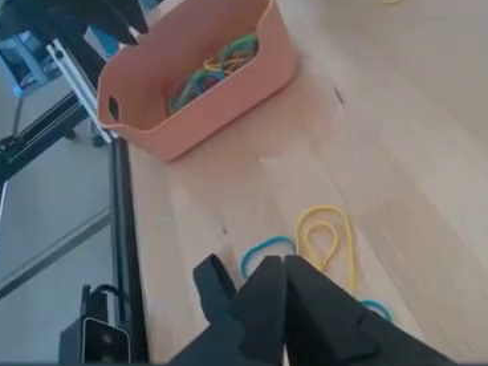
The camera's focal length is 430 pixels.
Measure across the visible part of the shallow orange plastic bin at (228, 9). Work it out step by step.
Real size ~ 18.4 cm
Opposite edges: (112, 129), (279, 10)
Apparent size = sqrt((279 - 112)**2 + (129 - 10)**2) = 205 px
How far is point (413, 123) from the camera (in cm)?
31.6
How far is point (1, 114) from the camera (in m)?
3.523
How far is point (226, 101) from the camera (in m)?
0.406
